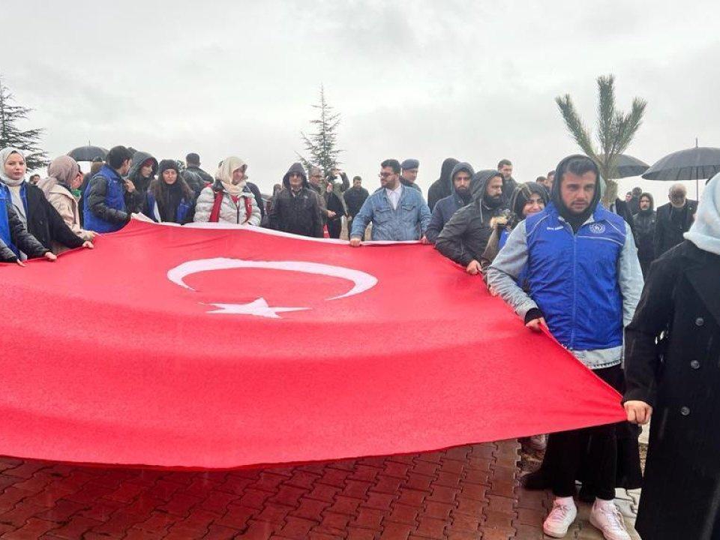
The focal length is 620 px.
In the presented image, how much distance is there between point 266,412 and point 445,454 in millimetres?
2496

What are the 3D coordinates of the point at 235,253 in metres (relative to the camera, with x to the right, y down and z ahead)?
(-1.06, -0.14, 5.24)

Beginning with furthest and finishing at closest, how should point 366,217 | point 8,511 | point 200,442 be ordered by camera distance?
point 366,217
point 8,511
point 200,442

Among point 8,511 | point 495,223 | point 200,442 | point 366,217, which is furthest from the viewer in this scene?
point 366,217

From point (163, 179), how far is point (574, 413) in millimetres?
5421

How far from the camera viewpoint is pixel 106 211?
606 cm

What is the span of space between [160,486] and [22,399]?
1633mm

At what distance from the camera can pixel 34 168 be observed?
3221 cm

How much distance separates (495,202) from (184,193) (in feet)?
12.2

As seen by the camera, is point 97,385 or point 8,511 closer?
point 97,385

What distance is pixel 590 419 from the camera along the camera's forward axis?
2.81 meters

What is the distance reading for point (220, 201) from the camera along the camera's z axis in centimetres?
668

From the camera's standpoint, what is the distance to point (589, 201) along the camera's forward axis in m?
3.48

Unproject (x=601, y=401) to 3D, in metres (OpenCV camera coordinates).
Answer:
(1.08, 0.59, 2.87)

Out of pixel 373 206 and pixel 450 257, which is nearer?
pixel 450 257

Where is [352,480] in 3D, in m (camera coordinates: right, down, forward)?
(-0.05, 1.47, 4.34)

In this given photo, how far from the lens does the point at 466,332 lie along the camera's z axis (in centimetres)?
337

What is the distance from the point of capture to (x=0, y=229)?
14.8ft

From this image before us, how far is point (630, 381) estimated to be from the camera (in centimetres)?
275

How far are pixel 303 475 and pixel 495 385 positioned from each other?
1.99 metres

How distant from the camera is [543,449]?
4901 millimetres

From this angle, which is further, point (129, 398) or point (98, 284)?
point (98, 284)

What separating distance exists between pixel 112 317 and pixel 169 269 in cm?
121
